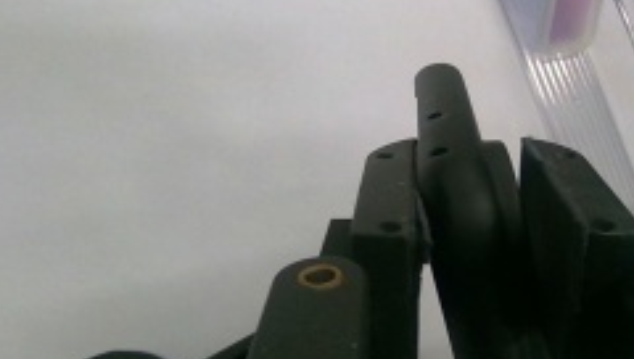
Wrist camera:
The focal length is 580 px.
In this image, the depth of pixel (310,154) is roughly 24.4cm.
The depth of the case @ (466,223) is 8.9cm.
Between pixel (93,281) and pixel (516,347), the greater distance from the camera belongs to pixel (93,281).
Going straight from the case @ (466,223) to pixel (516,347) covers 2.3cm.
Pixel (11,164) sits 18.5cm from the camera.
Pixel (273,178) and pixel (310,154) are 2.2cm apart.
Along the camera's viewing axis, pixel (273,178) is 23.1cm out.
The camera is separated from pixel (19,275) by 17.8cm.
